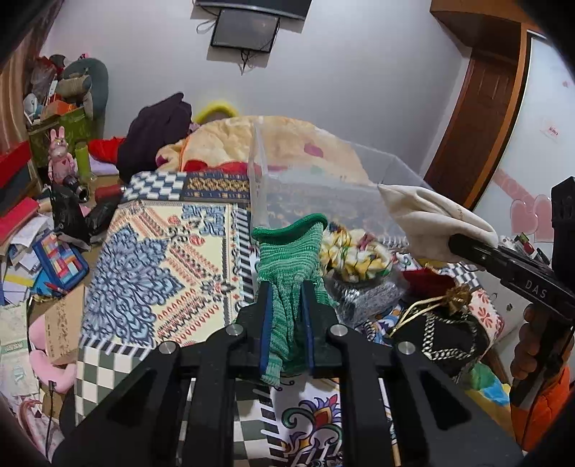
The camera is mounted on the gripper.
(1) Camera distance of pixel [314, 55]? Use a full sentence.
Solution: From the viewpoint of this photo, pixel [314, 55] is 118.9 cm away.
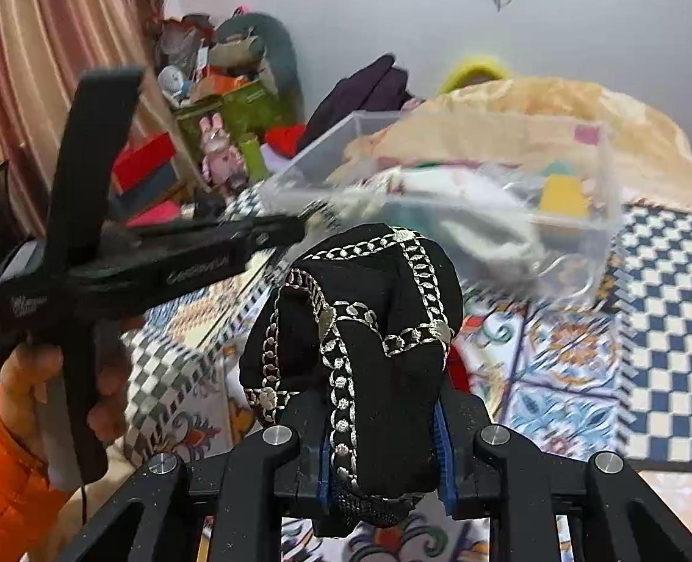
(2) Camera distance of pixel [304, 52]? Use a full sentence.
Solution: From the viewpoint of this photo, pixel [304, 52] is 163.3 cm away.
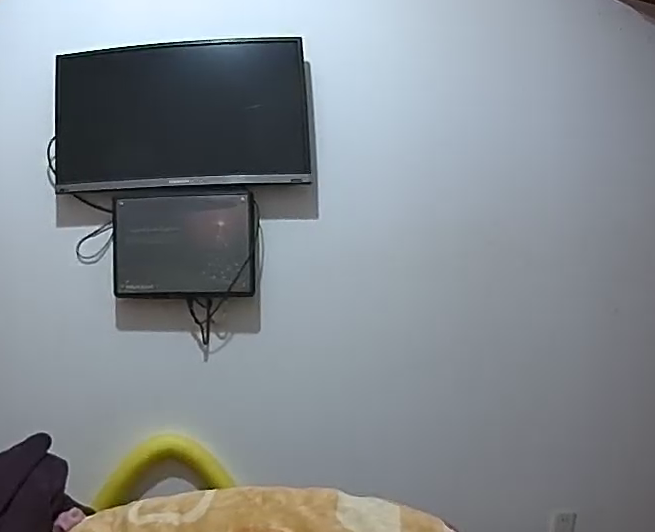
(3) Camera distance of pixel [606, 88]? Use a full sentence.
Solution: From the viewpoint of this photo, pixel [606, 88] is 190.5 cm away.
